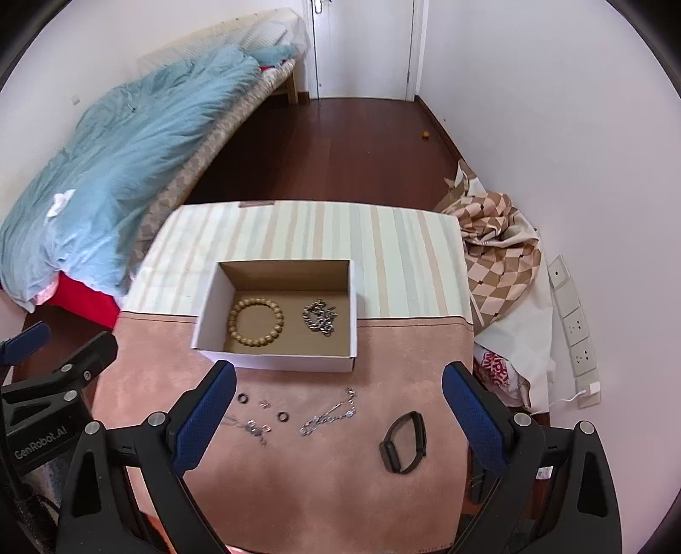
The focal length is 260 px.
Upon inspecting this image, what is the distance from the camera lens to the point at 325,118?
1.645 metres

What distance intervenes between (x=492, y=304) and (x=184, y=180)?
0.914 m

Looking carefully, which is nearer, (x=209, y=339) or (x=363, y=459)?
(x=363, y=459)

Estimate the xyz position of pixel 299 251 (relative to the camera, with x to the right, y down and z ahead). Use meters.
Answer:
(-0.062, -0.061, 0.411)

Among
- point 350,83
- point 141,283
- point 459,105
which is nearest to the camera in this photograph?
point 141,283

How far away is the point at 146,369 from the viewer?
1.011 ft

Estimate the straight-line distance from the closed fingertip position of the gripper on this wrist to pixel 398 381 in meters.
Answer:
0.206

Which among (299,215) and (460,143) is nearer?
(299,215)

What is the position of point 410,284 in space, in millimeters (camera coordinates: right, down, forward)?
(105, -7, 376)

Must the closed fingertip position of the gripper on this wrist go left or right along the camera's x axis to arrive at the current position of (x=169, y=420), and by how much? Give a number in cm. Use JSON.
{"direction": "left", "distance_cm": 5.6}

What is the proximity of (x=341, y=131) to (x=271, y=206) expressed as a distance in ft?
4.473

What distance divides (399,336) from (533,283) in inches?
22.81

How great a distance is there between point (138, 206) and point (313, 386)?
51.6 centimetres

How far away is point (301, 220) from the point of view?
0.446 meters

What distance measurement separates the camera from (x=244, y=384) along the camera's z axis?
1.001 feet

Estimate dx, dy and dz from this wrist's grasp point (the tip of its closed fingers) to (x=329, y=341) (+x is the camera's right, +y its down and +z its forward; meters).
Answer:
(-0.013, 0.030, 0.203)

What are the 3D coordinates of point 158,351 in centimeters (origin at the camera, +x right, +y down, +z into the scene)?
(-27.4, 9.4, 32.4)

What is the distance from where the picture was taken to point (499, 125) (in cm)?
78.4

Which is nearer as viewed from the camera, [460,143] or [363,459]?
[363,459]

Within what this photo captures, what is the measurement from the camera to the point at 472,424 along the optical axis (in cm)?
7.7

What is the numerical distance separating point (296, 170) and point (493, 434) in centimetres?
140.2

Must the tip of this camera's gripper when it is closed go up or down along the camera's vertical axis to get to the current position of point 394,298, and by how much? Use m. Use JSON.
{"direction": "up", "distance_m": 0.025}

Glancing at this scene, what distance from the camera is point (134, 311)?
0.359 m

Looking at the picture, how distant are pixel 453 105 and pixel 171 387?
179.7 centimetres

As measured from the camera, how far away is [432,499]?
0.224 metres

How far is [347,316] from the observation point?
1.145 feet

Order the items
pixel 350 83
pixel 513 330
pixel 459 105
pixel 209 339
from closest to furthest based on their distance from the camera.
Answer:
pixel 209 339 < pixel 513 330 < pixel 459 105 < pixel 350 83
